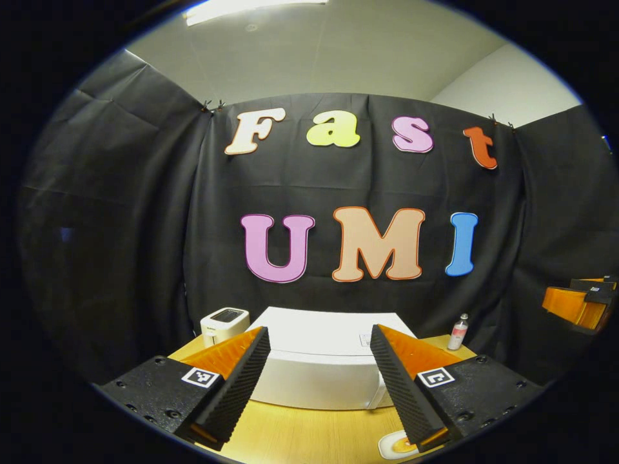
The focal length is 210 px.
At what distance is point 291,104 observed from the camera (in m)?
0.843

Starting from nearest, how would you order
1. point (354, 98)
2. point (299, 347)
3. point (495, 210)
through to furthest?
point (299, 347)
point (495, 210)
point (354, 98)

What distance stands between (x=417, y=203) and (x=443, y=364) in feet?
2.408

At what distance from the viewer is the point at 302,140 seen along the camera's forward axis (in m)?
0.799

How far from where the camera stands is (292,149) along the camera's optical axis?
80.2cm

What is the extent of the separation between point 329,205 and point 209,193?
554 mm

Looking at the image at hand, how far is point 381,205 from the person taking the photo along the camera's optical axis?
2.320 feet

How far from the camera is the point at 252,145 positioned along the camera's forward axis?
2.780ft

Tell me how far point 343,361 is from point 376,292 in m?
0.426

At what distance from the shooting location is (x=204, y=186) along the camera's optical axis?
0.858 meters

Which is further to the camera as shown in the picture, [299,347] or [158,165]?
[158,165]

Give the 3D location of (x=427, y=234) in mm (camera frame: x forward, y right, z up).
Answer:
(674, 434, -8)

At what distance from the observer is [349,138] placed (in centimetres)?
77.1

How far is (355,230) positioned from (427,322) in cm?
52.8

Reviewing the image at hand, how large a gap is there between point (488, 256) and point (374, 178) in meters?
0.612

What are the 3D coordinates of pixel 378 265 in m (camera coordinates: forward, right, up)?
(0.681, 0.239, -0.134)

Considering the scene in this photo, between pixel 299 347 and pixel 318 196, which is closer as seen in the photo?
pixel 299 347

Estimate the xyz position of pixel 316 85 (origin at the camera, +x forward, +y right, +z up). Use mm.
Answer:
(967, 30, 1033)

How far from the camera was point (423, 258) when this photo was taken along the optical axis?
66.6 cm

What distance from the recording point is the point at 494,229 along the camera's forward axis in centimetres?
60.8

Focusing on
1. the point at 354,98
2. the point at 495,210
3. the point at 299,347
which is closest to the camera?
the point at 299,347

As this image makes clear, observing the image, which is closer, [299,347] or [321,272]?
[299,347]

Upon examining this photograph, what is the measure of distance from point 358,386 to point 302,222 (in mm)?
609
